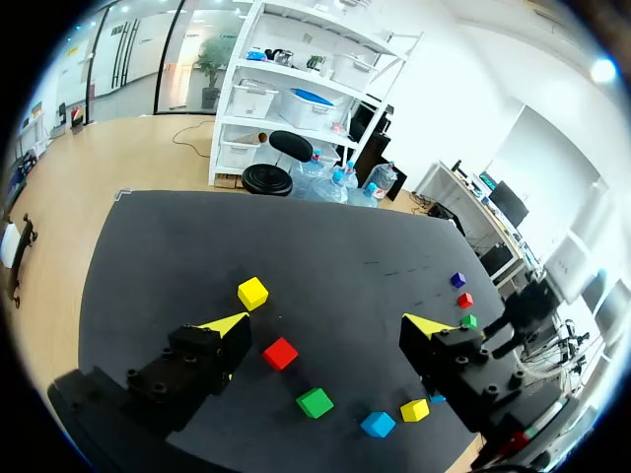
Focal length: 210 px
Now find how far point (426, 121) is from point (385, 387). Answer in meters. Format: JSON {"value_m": 2.558}
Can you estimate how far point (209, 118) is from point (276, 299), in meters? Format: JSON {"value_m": 3.046}
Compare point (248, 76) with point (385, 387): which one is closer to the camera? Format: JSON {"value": "point (385, 387)"}
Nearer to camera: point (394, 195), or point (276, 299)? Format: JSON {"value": "point (276, 299)"}
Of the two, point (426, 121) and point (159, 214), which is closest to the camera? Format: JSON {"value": "point (159, 214)"}
